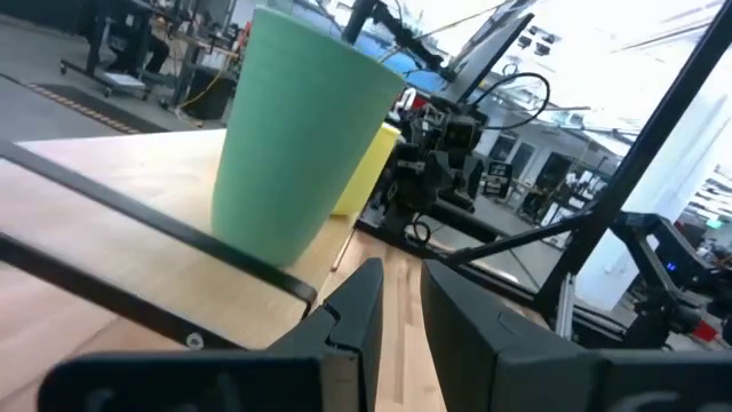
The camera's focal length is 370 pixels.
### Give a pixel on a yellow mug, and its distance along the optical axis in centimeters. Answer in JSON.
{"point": [368, 172], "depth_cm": 32.8}

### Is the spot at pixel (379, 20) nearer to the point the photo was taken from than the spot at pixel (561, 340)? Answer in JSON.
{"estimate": false}

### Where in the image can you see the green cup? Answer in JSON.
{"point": [304, 149]}

